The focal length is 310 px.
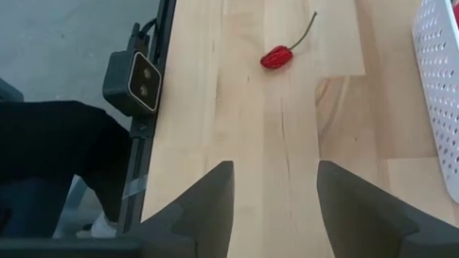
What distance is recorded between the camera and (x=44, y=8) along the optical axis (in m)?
1.790

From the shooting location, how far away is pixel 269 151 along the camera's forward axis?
260 mm

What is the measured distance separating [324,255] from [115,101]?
20.5cm

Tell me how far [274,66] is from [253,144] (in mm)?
79

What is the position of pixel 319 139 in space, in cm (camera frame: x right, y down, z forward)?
(7.6, 0.9, 25.3)

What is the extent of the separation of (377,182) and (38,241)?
9.34 inches

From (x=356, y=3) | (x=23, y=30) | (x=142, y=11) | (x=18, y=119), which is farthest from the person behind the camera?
(x=23, y=30)

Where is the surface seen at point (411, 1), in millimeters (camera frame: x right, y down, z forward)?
(178, -125, 281)

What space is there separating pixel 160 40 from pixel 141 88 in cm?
9.0

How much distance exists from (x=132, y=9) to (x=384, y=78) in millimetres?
1603

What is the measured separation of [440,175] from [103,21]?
1.736 meters

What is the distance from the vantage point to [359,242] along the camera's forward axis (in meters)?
0.074

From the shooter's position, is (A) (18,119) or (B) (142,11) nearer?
(A) (18,119)

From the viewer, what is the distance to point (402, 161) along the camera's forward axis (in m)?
0.230

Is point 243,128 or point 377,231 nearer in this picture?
point 377,231

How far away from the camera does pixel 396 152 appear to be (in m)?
0.233

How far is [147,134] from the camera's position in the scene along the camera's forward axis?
29.1 cm

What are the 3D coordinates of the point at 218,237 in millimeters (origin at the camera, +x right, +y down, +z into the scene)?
(-2, 27, 77)

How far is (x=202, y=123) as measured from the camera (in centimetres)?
28.5

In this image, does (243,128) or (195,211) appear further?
(243,128)

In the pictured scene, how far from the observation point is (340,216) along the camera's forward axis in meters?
0.084

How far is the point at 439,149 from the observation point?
21.9 cm

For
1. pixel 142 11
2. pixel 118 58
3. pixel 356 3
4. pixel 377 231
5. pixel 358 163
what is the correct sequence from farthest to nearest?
pixel 142 11, pixel 356 3, pixel 118 58, pixel 358 163, pixel 377 231
